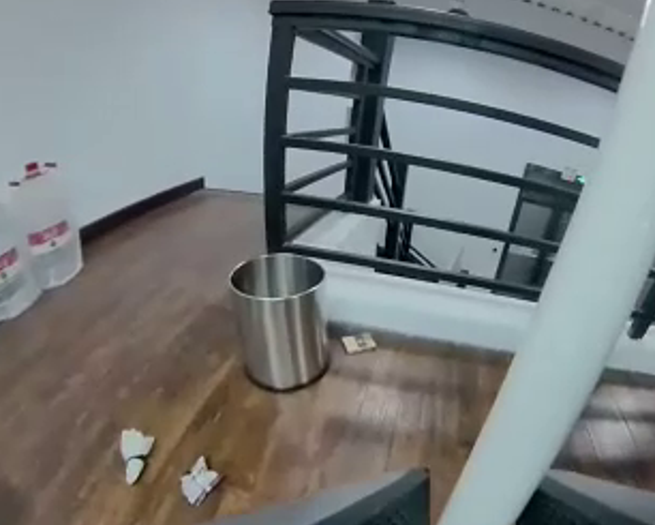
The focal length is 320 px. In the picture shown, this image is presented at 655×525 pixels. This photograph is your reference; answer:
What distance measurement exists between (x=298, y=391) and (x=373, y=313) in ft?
1.27

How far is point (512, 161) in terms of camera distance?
479.2cm

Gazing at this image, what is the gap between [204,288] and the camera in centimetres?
138.4

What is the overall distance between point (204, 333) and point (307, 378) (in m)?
0.43

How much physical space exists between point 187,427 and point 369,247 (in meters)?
1.61

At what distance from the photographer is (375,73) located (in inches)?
69.36

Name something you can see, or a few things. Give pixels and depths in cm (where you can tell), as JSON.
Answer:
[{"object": "scraps", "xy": [135, 446]}, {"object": "bin", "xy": [281, 322], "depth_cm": 80.0}, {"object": "white pole", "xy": [570, 271]}]

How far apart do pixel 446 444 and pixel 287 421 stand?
0.41 metres

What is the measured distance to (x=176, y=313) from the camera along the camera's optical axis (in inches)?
48.26

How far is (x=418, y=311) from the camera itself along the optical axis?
106.7 cm

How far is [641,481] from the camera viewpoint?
1.431ft

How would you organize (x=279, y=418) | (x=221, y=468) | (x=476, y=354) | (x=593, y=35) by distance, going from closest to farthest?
(x=221, y=468) < (x=279, y=418) < (x=476, y=354) < (x=593, y=35)

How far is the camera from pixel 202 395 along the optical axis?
88.1 cm

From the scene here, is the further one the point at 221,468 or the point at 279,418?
the point at 279,418

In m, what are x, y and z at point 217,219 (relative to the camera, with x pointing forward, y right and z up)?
(2.085, -0.668, 0.259)

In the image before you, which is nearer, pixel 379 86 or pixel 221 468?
pixel 221 468

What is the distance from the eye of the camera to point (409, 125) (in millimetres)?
5078

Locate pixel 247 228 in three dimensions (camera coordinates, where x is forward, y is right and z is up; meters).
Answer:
(1.956, -0.455, 0.193)
